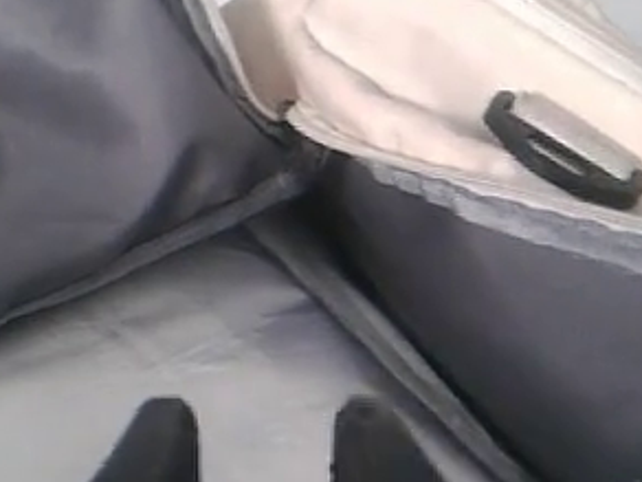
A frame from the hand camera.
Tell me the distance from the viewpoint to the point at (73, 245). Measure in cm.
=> ~40.5 centimetres.
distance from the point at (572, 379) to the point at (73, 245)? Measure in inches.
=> ~7.3 inches.
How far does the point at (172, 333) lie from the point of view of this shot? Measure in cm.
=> ~42.9 centimetres.
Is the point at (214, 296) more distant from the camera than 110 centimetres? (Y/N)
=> N.
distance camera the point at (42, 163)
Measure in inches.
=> ~16.4 inches.
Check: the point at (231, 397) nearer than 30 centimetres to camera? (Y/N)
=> N.
